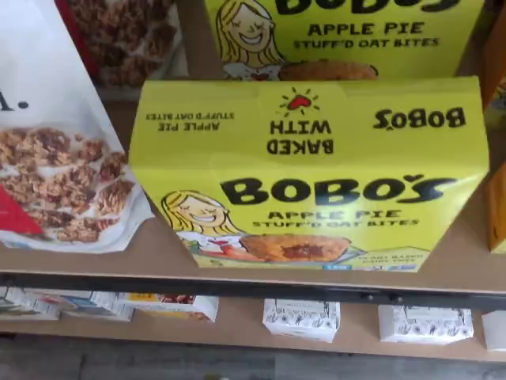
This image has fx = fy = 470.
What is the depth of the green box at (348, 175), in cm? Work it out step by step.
Physical size ≈ 15.3 cm
Endpoints: (138, 179), (486, 173)
Apparent size = √((486 − 138)² + (179 − 173)²) = 348 px
Depth = focal length × physical size / apparent size = 470 × 15.3 / 348 = 20.7 cm
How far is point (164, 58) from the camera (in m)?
0.380
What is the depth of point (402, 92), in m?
0.210
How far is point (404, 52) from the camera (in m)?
0.298
